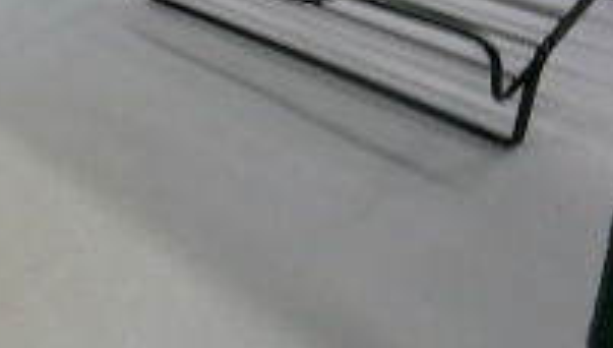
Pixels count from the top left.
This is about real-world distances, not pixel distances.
> What's the spatial distance between point 352,32 and point 120,141? Tell me briefly.
The estimated distance from point 120,141 to point 352,32 is 11.5 centimeters.
> Please report the distance between the lens and point 172,7. Use a full sentence.
Relative to the camera, point 172,7 sits at a depth of 32.9 centimeters.
> Tell me how far it is between point 172,7 and point 288,32. Tell me briefly.
Point 172,7 and point 288,32 sit about 6.5 centimeters from each other.
> How far away from the viewer does point 535,190 sit? Tell me briefly.
Point 535,190 is at a depth of 23.7 centimeters.
> How far does the camera sit from point 288,32? Tell me briefly.
Point 288,32 sits 30.8 centimeters from the camera.
